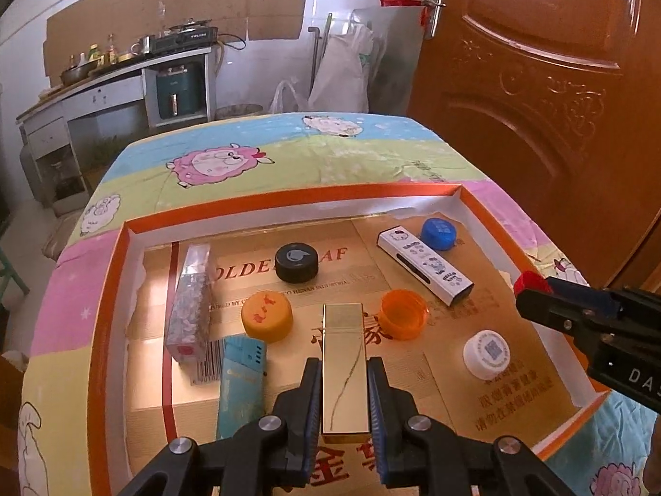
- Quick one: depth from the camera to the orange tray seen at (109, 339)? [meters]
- Approximately 0.130 meters
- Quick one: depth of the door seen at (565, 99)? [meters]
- Approximately 0.364 meters
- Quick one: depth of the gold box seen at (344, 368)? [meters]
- Approximately 0.112 meters
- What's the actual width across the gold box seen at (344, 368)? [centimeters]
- Approximately 1.7 centimeters
